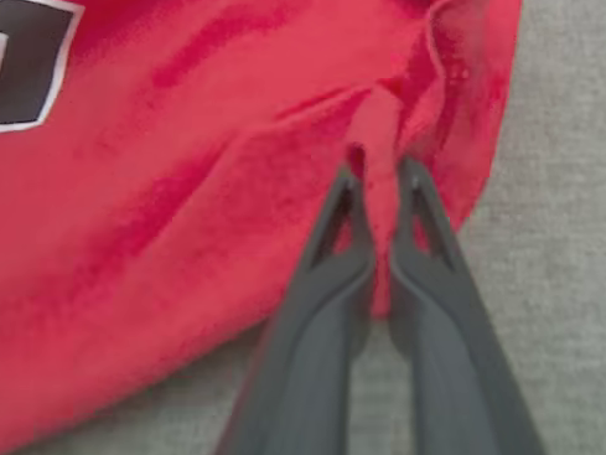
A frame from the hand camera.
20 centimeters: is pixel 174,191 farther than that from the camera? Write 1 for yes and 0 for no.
0
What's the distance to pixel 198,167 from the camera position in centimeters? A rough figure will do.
approximately 14 centimeters
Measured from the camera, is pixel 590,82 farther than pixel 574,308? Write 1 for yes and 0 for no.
1
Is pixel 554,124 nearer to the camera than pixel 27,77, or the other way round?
pixel 554,124
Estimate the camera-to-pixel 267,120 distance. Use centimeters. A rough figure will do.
approximately 13 centimeters
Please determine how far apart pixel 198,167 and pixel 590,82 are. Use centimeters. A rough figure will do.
approximately 9 centimeters
